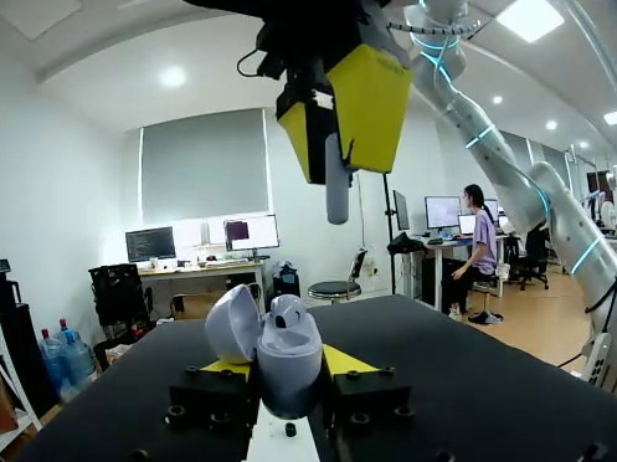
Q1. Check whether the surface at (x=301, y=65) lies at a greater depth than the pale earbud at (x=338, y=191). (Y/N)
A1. Y

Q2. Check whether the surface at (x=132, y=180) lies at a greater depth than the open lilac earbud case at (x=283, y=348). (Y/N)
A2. Y

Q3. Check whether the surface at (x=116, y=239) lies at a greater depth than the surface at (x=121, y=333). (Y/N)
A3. Y

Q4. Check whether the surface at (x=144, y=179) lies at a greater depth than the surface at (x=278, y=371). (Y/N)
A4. Y

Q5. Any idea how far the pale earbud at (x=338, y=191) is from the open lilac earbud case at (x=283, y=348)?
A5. 0.06 m

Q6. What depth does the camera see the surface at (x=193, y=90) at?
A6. 2.18 m

